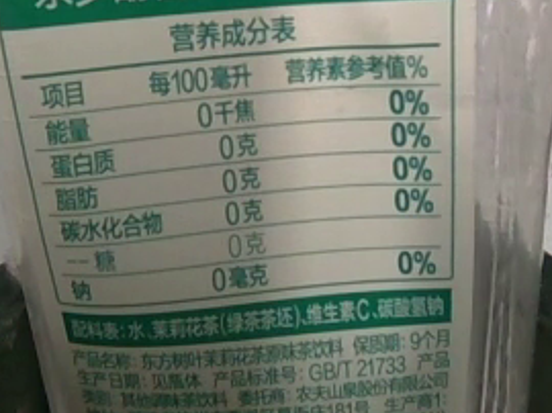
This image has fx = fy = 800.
Operator: Camera-to-pixel (3,317) range, in inches? Answer in a sentence.
Robot: Its depth is about 3.3 in.
Operator: If I'm looking through this camera, how far away is pixel (227,178), in inches? Tell me briefly.
Robot: Maybe 2.9 in.
Operator: Based on this photo, what's the distance between pixel (463,39) and pixel (227,178), in inches? Tell me briefly.
Robot: About 1.0 in, straight-line.
Operator: I'd like to know the distance between pixel (360,256) and pixel (195,209). [inches] Tell me briefly.
Robot: Approximately 0.6 in.
Operator: Pixel (479,305) — depth, in inches? Answer in a sentence.
Robot: Pixel (479,305) sits about 3.1 in away.
Operator: Let me know the depth of pixel (463,39). [inches] Tell me briefly.
Robot: 2.7 in.
Operator: How far away does pixel (195,209) sit from the point where this was shot, in inches? Answer in a sentence.
Robot: That's 2.9 in.
Operator: What's the camera's distance to pixel (360,256), in inches? Tell me briefly.
Robot: Roughly 3.0 in.
